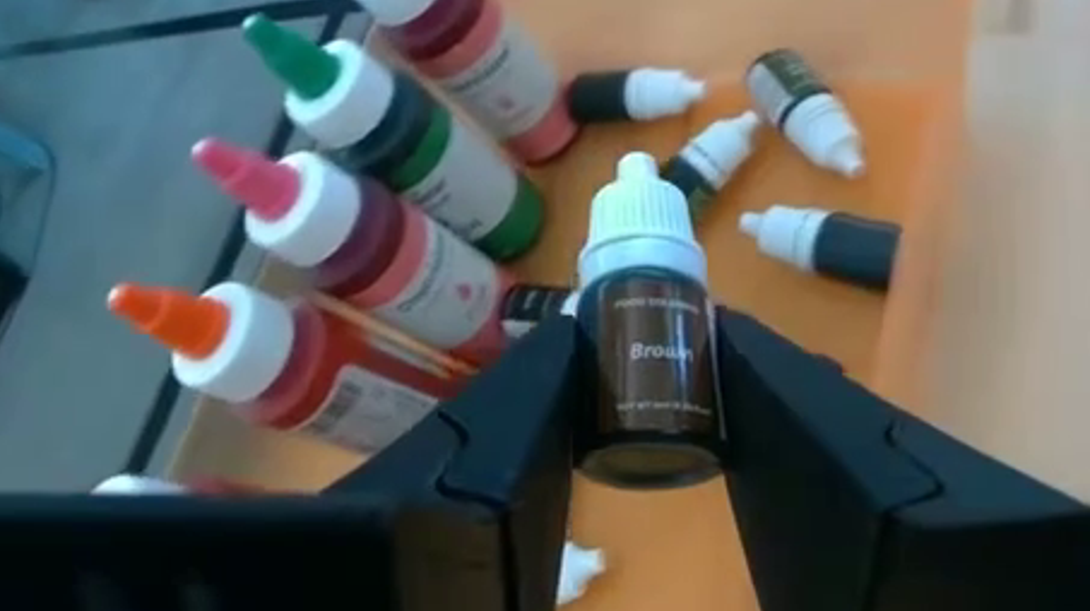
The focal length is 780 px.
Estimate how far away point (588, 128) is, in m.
0.288
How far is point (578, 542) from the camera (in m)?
0.219
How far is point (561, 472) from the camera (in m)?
0.086
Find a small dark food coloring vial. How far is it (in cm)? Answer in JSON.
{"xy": [655, 434], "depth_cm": 8.8}
